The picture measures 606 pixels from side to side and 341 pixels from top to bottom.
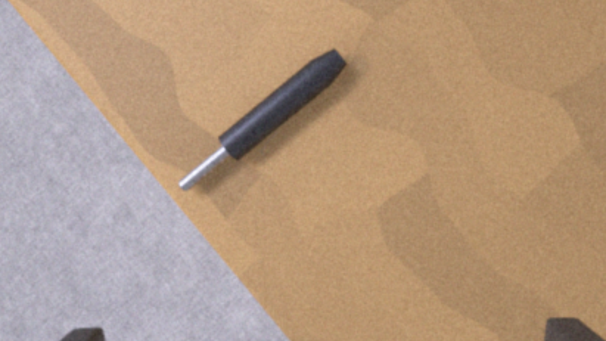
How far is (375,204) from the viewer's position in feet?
0.497

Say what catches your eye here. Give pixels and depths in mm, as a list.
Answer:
- plug [270,114]: 147 mm

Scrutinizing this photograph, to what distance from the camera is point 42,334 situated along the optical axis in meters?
0.903

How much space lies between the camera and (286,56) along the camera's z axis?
0.512 ft

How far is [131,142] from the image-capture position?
0.164 metres

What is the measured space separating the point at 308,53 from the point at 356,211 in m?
0.048

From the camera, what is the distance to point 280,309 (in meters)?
0.156

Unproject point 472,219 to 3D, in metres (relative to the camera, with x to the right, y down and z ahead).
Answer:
(0.047, 0.013, 0.147)

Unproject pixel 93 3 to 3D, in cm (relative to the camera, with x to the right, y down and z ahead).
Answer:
(-6.7, -5.3, 16.6)

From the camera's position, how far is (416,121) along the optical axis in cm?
15.0

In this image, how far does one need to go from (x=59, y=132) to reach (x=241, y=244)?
2.781 ft

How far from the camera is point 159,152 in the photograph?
0.162 metres

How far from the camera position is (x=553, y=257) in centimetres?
14.4
